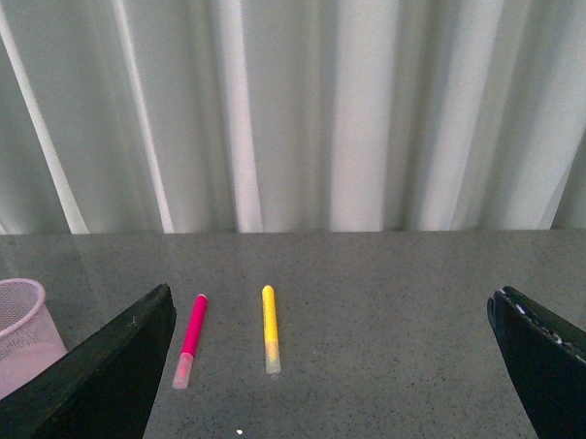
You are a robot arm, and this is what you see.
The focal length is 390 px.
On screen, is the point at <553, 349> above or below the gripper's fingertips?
Below.
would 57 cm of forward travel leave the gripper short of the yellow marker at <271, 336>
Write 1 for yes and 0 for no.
0
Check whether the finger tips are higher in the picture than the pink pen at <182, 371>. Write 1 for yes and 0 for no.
1.
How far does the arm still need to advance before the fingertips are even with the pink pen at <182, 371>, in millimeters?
195 mm.
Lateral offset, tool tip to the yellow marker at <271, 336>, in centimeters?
Left by 3.6 cm.
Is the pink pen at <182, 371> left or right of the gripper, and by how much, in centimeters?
Left by 12.8 cm.
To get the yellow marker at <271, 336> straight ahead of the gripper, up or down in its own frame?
Down.
